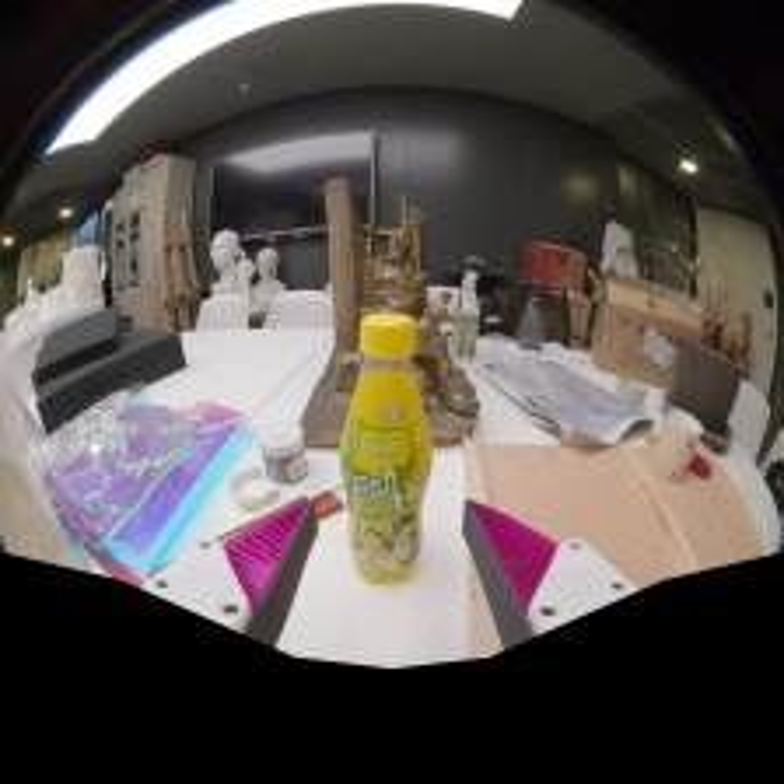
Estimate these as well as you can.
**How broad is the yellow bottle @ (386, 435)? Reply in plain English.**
Roughly 0.054 metres.

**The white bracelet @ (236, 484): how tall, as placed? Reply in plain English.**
I'd say 0.018 metres.

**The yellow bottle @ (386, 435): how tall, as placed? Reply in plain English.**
I'd say 0.223 metres.

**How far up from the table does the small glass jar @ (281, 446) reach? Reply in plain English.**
I'd say 0.061 metres.

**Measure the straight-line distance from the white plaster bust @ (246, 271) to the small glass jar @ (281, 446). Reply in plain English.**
Around 2.209 metres, point to point.

